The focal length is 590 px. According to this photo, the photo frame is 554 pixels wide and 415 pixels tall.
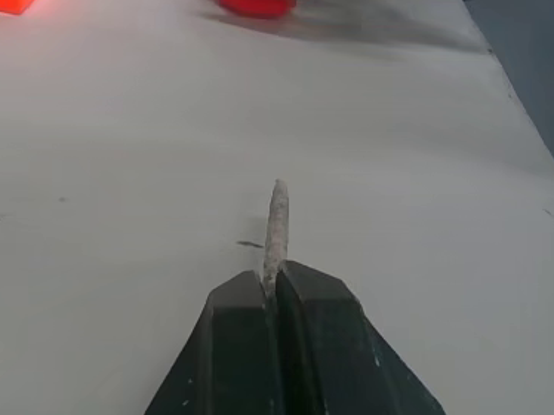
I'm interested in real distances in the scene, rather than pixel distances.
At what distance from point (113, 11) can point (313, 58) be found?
74 millimetres

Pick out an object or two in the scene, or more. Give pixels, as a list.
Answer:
- lace (273, 234)

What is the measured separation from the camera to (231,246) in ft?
0.453

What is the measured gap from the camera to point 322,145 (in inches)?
6.97

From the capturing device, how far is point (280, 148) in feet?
0.561

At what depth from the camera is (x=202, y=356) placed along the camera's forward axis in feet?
0.228

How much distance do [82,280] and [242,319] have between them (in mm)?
59

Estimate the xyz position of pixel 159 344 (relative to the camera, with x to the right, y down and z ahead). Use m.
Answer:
(-0.024, 0.027, 0.114)

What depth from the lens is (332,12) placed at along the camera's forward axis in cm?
24.6

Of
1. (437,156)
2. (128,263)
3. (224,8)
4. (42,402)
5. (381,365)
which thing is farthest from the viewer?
(224,8)

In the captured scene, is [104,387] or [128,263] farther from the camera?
[128,263]

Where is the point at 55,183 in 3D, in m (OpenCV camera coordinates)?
(-0.055, -0.006, 0.140)

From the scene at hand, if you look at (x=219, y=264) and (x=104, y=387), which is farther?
(x=219, y=264)

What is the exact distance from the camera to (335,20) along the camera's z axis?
0.241 meters

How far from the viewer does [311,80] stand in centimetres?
20.3

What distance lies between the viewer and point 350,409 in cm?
6.3

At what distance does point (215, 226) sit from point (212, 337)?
0.072 m

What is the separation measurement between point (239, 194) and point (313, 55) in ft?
0.278
